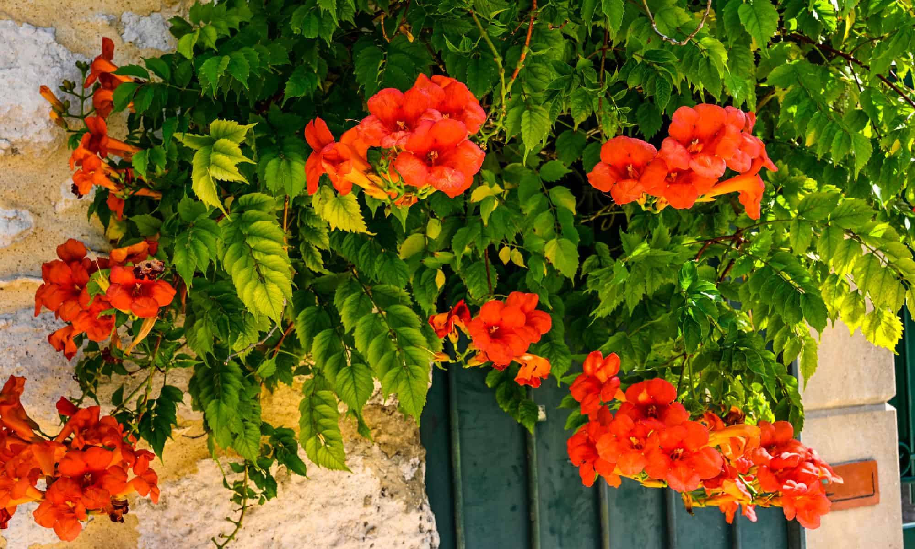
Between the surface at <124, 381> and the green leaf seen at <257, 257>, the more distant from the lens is the surface at <124, 381>.
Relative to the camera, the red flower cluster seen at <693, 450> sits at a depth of 45.6 in.
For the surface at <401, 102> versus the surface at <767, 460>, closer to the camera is the surface at <401, 102>.
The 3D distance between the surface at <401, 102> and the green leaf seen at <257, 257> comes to 7.8 in.
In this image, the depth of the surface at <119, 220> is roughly 50.0 in.
